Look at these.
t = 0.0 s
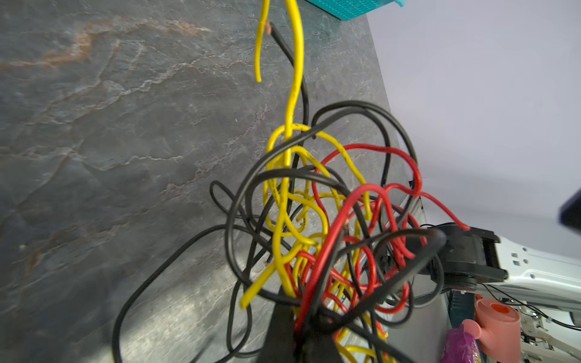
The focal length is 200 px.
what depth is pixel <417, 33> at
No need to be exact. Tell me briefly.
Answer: Close to 518mm.
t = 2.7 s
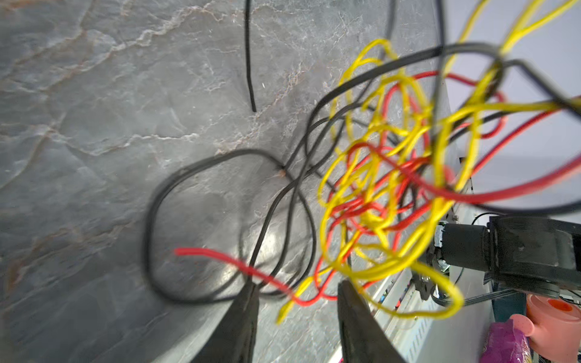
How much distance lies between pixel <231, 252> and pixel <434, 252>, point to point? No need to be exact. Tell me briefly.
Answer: Somewhere around 323mm.
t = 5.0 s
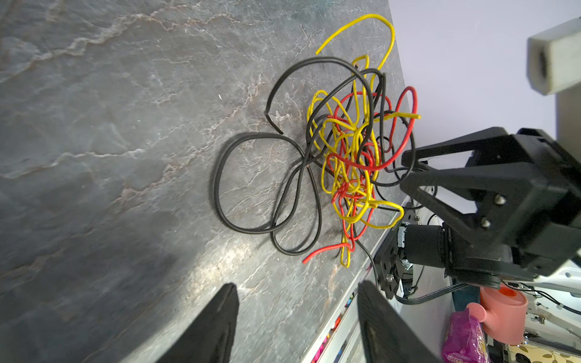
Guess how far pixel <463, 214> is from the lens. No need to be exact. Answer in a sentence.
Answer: I'd say 166mm.
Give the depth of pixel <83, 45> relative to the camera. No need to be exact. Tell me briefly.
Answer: Depth: 102mm.
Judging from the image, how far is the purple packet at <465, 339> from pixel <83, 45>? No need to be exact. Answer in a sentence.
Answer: They're about 759mm apart.
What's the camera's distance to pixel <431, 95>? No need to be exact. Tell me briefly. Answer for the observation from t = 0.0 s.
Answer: 536mm or so.
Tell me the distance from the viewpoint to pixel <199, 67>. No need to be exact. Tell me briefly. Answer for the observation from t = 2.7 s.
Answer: Roughly 126mm from the viewpoint.
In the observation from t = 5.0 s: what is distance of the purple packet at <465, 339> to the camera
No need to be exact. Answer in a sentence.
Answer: It's 482mm away.
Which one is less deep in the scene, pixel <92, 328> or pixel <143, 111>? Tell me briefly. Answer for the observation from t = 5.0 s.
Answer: Pixel <92, 328>, by the look of it.
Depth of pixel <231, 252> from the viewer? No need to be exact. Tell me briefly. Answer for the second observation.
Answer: Roughly 130mm from the viewpoint.
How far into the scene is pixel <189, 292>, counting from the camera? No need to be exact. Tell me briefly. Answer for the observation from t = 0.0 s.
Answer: About 146mm from the camera.
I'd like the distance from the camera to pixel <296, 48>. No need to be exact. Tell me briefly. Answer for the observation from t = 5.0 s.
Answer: About 218mm.
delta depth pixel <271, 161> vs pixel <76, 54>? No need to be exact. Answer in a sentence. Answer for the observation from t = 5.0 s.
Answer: That's about 80mm.
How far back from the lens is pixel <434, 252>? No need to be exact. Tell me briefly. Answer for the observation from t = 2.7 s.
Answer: About 316mm from the camera.
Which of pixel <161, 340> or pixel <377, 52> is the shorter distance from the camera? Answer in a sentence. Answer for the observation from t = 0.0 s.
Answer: Pixel <161, 340> sits closer.
